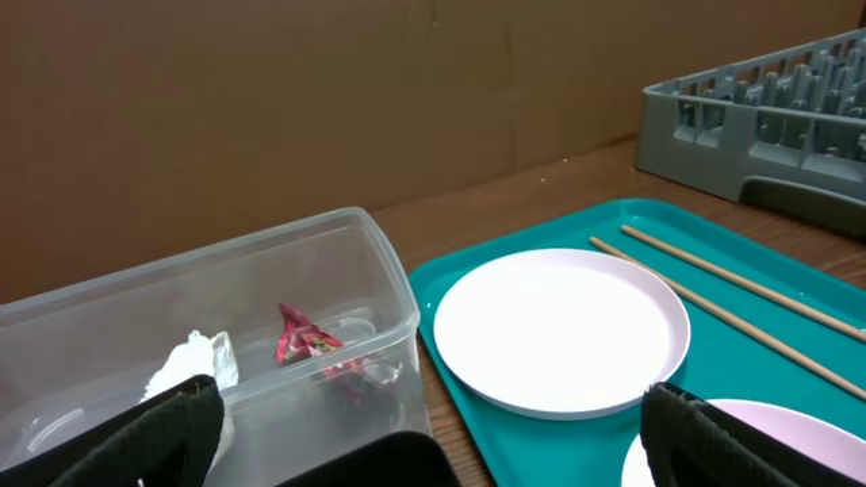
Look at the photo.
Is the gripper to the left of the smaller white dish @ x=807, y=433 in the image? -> Yes.
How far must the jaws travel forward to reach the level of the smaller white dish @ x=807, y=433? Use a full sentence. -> Ignoring sideways offset, the smaller white dish @ x=807, y=433 is ahead of the fingertips along the gripper's pointing direction by 7.1cm.
